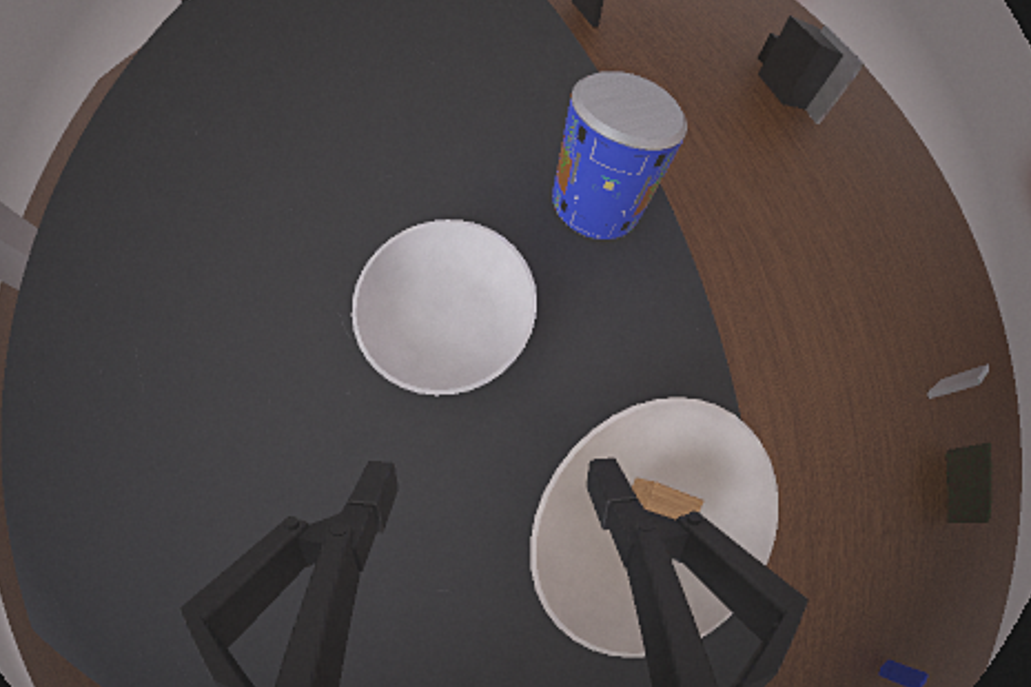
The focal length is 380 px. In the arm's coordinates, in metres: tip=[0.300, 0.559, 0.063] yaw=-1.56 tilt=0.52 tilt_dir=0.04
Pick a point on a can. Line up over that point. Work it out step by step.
Can: pixel (615, 151)
Where the gripper would land: (495, 460)
Gap right in the picture ≈ 0.071 m
Gap up in the picture ≈ 0.161 m
Picture right, in the arm's axes = (cos(yaw), sin(yaw)) = (cos(-1.56), sin(-1.56)) = (0.011, -1.000)
Picture up, in the arm's axes = (-sin(yaw), cos(yaw)) = (1.000, 0.011)
Move = gap right × picture right + gap up × picture up = 0.071 × (0.011, -1.000) + 0.161 × (1.000, 0.011) = (0.162, -0.069) m
New position = tip + move = (0.300, 0.559) + (0.162, -0.069) = (0.462, 0.490) m
Length of the move = √(0.162² + (-0.069)²) = 0.176 m
Lined up to begin with (within 0.02 m)? 0.176 ≥ 0.02, so no
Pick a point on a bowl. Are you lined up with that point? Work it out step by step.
Bowl: pixel (444, 306)
Where the gripper would land: (495, 460)
Gap right in the picture ≈ -0.034 m
Gap up in the picture ≈ 0.105 m
Picture right, in the arm's axes = (cos(yaw), sin(yaw)) = (cos(-1.56), sin(-1.56)) = (0.011, -1.000)
Picture up, in the arm's axes = (-sin(yaw), cos(yaw)) = (1.000, 0.011)
Move = gap right × picture right + gap up × picture up = -0.034 × (0.011, -1.000) + 0.105 × (1.000, 0.011) = (0.105, 0.035) m
New position = tip + move = (0.300, 0.559) + (0.105, 0.035) = (0.405, 0.594) m
Length of the move = √(0.105² + 0.035²) = 0.111 m
Lined up (within 0.02 m)? 0.111 ≥ 0.02, so no
